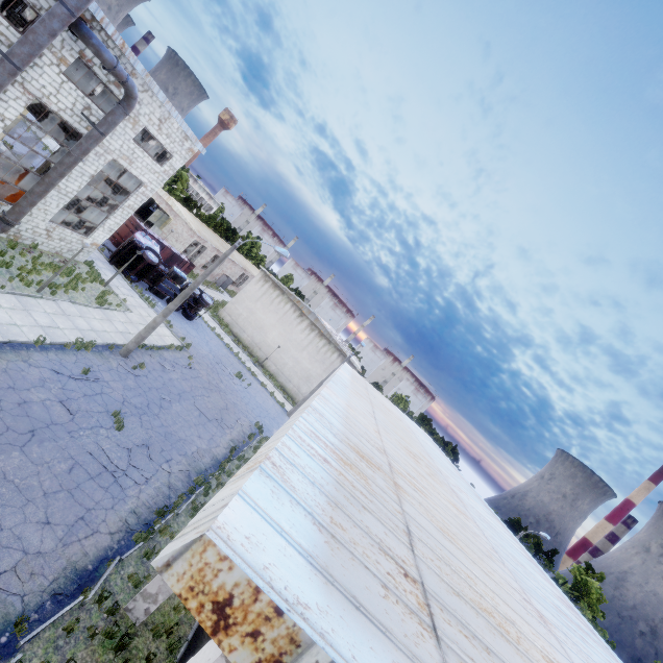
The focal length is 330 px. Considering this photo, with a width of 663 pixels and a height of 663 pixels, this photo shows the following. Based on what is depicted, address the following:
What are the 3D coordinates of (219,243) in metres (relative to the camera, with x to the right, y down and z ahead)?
(-17.71, -13.89, 52.76)

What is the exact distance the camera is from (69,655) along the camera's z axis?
24.5 feet

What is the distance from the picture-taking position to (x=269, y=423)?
90.4ft

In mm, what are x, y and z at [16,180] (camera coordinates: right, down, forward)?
(-17691, -8438, 18729)

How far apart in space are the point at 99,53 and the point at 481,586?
20628mm

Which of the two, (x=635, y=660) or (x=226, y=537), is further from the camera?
(x=635, y=660)

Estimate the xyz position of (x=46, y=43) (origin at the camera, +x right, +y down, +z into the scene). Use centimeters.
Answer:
(-1041, -1051, 1219)

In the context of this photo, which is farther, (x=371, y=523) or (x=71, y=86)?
(x=71, y=86)

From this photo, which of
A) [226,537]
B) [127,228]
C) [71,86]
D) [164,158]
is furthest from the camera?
[127,228]

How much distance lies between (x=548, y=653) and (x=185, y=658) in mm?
10313

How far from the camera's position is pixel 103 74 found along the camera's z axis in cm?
1536

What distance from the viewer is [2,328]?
1296cm

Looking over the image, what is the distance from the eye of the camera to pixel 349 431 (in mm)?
5499

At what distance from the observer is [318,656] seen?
144cm

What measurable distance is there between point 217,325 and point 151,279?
10.2 m

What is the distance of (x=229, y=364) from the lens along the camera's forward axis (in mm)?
30765

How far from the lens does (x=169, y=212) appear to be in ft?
138

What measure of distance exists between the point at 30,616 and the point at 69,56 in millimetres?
19479

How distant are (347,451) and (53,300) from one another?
63.2 ft

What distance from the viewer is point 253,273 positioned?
66638mm

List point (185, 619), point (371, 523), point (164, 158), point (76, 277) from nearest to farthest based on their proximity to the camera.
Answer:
point (371, 523), point (185, 619), point (76, 277), point (164, 158)

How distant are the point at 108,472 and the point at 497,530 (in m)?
12.6

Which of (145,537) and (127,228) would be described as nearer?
(145,537)
